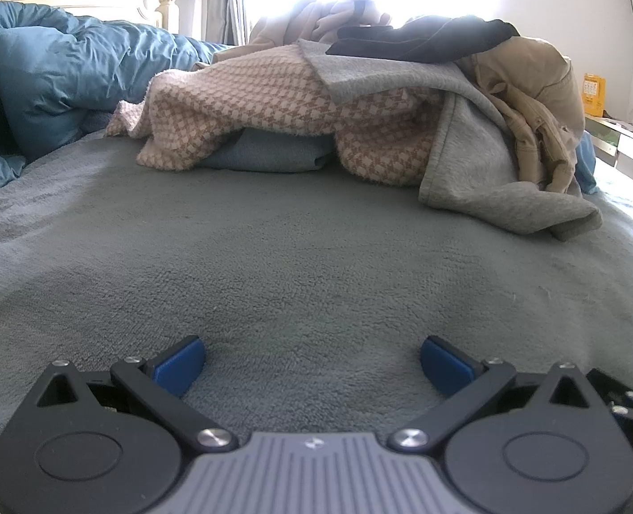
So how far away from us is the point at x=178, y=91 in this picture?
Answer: It's about 31.9 cm away.
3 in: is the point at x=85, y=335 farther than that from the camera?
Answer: yes
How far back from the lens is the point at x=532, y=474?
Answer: It's about 4.2 cm away.
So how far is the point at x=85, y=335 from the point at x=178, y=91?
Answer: About 28.7 cm apart.
